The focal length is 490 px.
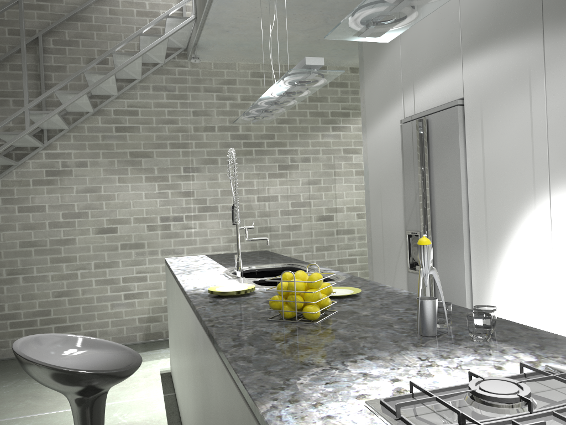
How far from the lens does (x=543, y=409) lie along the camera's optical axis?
86 centimetres

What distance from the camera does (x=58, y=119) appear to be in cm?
441

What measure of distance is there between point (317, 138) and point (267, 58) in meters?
1.07

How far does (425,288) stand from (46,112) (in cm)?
340

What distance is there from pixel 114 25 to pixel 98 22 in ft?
0.51

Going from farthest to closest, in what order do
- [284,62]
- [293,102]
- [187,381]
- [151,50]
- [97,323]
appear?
[284,62] → [97,323] → [151,50] → [293,102] → [187,381]

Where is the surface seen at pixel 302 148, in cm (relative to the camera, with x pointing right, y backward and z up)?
(23, -570, 74)

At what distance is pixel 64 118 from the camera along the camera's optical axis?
4969mm

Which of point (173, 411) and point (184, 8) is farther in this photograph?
point (184, 8)

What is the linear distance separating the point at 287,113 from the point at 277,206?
107cm

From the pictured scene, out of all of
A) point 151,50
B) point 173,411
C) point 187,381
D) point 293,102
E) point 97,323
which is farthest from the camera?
point 97,323

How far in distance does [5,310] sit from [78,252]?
0.86 meters

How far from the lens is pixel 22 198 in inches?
191

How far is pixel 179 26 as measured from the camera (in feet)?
14.4

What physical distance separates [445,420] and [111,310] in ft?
15.6

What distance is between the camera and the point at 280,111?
345 centimetres

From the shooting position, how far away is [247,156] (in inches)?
217

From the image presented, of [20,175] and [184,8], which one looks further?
[184,8]

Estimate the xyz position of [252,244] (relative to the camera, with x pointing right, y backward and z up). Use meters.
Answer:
(-0.35, -5.52, -0.36)

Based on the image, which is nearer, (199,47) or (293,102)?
(293,102)

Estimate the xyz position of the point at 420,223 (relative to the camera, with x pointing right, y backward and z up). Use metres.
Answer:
(1.04, -3.69, -0.09)

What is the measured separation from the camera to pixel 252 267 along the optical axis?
10.8 feet

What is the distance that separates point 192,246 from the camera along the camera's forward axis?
533cm
